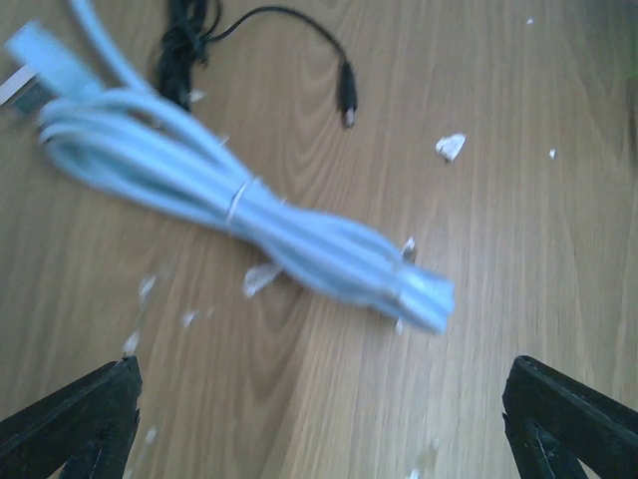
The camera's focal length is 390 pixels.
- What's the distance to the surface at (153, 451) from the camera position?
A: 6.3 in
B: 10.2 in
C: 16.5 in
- A: 6.3 in
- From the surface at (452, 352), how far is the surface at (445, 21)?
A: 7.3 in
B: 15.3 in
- A: 7.3 in
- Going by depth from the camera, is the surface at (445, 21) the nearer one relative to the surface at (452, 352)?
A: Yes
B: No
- B: No
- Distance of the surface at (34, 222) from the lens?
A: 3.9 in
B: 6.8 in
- B: 6.8 in
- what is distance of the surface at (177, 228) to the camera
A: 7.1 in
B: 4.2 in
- A: 7.1 in
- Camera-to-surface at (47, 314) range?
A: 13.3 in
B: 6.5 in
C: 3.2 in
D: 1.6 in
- B: 6.5 in
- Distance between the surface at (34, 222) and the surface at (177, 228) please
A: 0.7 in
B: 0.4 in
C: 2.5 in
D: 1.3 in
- C: 2.5 in
